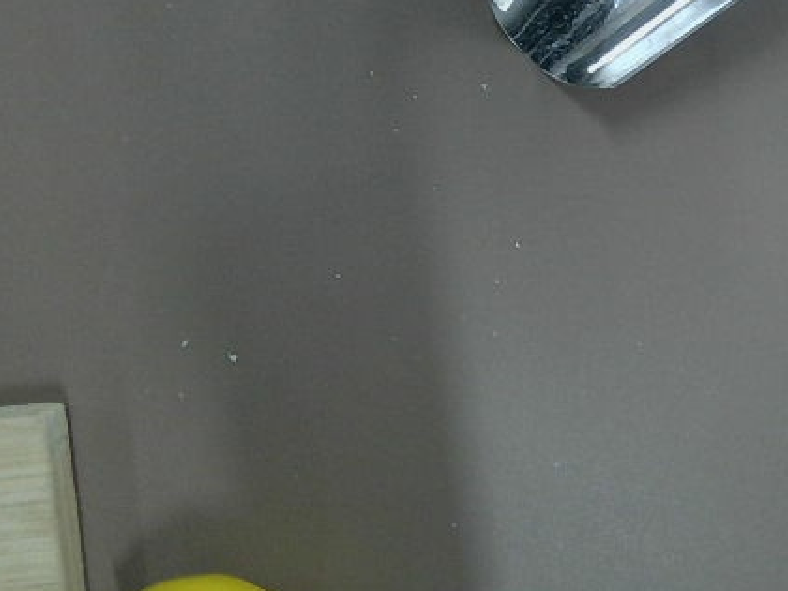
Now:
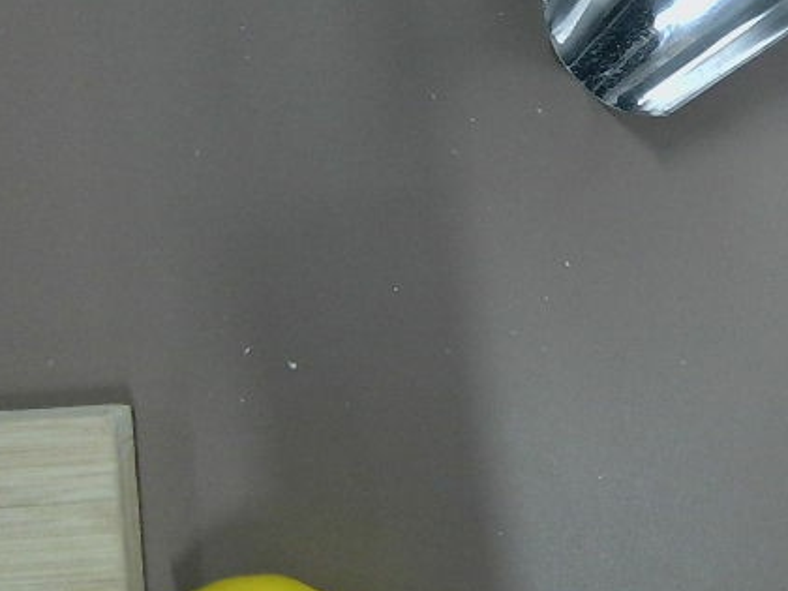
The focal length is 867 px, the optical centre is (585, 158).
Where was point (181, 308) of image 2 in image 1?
[113, 301]
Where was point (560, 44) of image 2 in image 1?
[503, 12]
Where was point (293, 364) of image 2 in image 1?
[234, 357]
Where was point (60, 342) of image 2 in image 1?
out of view
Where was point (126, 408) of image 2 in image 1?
[59, 406]
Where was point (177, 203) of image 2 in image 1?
[105, 191]
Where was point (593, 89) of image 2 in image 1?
[539, 61]
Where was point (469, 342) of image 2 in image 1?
[418, 328]
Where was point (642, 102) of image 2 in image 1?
[594, 71]
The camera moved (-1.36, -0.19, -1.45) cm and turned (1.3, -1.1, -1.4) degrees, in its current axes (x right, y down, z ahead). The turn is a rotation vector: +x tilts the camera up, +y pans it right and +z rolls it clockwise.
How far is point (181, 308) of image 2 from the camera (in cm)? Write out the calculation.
Match in image 1: (113, 301)
Lens distortion: small
Without the rotation = (113, 301) rotated by (-1.3, 1.1, 1.4) degrees = (129, 308)
Parallax in x = 129 - 181 = -52 px
Pixels from centre = 129 - 585 = -456 px
Depth = (focal length × move right - pixels from centre × move ahead) / parallax = (867 × (-1.36) - (-456) × (-1.45)) / (-52) = (-1179.12 - 661.2) / (-52) = -1840.32 / (-52) = 35.4 cm
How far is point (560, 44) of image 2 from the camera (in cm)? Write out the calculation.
Match in image 1: (503, 12)
Lens distortion: small
Without the rotation = (503, 12) rotated by (-1.3, 1.1, 1.4) degrees = (523, 31)
Parallax in x = 523 - 560 = -37 px
Pixels from centre = 523 - 585 = -62 px
Depth = (focal length × move right - pixels from centre × move ahead) / parallax = (867 × (-1.36) - (-62) × (-1.45)) / (-37) = (-1179.12 - 89.9) / (-37) = -1269.02 / (-37) = 34.3 cm
